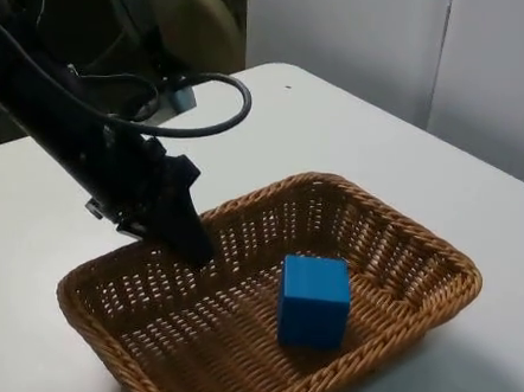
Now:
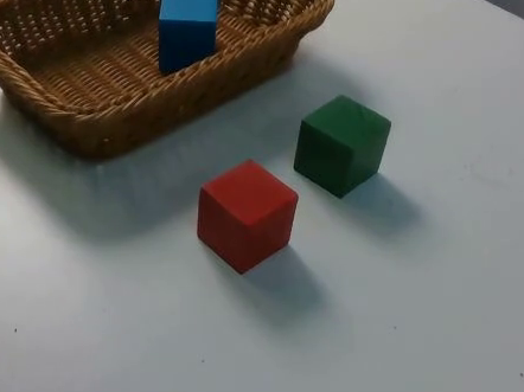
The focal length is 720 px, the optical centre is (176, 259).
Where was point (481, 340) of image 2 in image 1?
out of view
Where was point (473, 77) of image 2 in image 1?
out of view
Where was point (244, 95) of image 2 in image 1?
[373, 380]
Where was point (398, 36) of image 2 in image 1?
out of view
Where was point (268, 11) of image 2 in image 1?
[395, 273]
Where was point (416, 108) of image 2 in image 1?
out of view
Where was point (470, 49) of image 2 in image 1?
out of view
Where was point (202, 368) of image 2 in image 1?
out of view
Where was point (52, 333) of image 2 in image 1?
out of view
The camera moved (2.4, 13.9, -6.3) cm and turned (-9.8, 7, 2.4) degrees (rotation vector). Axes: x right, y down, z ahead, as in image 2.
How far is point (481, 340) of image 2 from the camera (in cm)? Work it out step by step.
In image 1: out of view, so can't triangulate
Estimated depth ≈ 47.8 cm
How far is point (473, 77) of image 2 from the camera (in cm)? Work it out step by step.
In image 1: out of view, so can't triangulate
Estimated depth ≈ 68.1 cm
